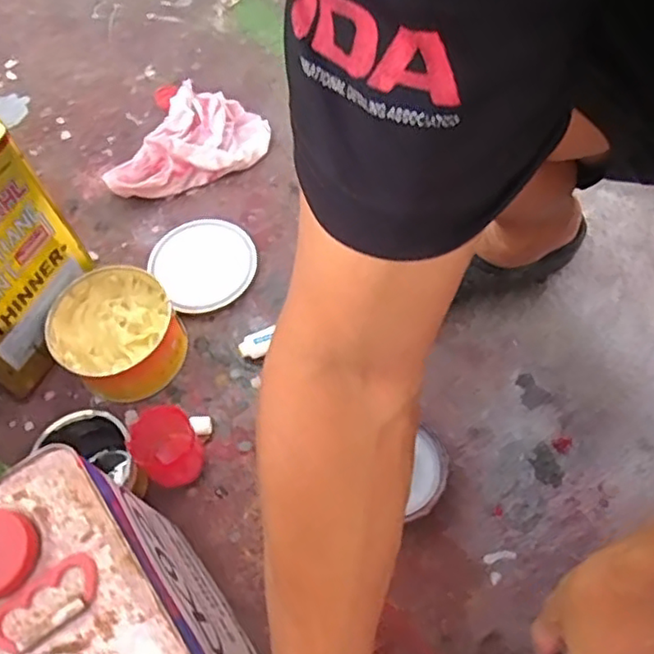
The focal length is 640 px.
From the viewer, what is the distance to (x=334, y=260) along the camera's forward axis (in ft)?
0.829

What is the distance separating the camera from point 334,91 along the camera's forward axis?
22.5 cm

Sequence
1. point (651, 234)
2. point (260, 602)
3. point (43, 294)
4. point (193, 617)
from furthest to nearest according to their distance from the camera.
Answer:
point (651, 234), point (43, 294), point (260, 602), point (193, 617)

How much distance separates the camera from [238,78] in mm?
891

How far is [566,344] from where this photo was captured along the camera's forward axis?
677 millimetres

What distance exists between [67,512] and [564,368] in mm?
494

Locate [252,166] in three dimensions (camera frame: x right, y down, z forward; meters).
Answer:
(-0.094, -0.203, 0.816)

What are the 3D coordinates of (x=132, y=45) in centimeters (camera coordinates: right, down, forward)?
(-28.4, -41.2, 94.4)

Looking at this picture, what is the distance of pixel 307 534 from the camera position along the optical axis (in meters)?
0.312

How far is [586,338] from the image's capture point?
0.681m

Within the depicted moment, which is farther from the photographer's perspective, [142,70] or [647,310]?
[142,70]

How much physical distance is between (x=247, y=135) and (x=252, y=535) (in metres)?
0.488

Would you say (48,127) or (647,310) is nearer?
(647,310)

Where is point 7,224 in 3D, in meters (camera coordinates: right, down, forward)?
(-0.276, -0.089, 0.559)

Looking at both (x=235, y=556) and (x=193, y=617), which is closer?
(x=193, y=617)

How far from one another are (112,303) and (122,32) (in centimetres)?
49.6

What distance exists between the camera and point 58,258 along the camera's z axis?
64.1 cm

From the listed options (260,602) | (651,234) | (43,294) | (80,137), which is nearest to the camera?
(260,602)

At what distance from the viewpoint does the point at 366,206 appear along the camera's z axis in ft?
0.759

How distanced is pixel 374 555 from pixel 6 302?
444 mm

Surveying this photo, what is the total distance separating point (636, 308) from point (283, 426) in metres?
0.534

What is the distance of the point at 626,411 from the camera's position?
642 millimetres

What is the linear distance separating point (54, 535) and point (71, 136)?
64.7 centimetres
